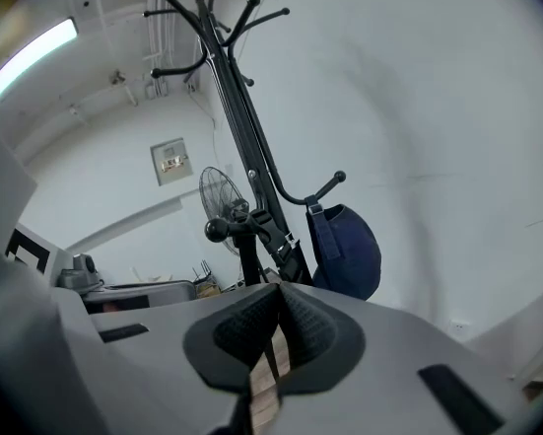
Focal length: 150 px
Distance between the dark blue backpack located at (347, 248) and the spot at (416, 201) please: Between the dark blue backpack located at (347, 248) and the spot at (416, 201), the distance is 369 mm.
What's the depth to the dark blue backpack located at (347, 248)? The dark blue backpack located at (347, 248) sits 212 mm from the camera.
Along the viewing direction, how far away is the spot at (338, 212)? The depth of the spot at (338, 212) is 250 mm.
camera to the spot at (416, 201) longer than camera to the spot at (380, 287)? no
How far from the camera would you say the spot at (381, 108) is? In camera coordinates, the spot at (381, 108) has a depth of 320 mm.
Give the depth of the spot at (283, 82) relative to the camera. Seen from the camera, the spot at (283, 82) lies at a depth of 595 mm.
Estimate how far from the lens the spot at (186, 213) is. The depth at the spot at (186, 213) is 1859 mm.
